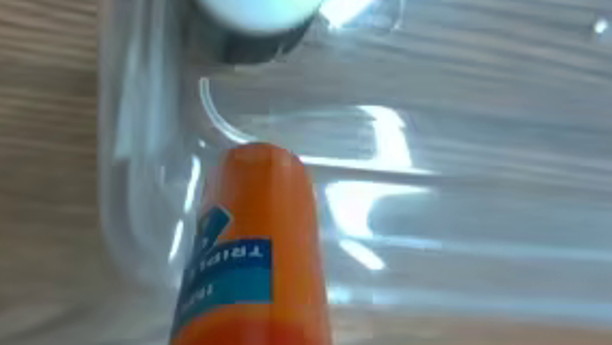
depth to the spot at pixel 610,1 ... 26 centimetres
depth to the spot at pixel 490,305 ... 28 centimetres
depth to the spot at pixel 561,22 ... 26 centimetres
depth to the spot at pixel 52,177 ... 25 centimetres
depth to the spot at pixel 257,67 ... 25 centimetres
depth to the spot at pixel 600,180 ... 28 centimetres
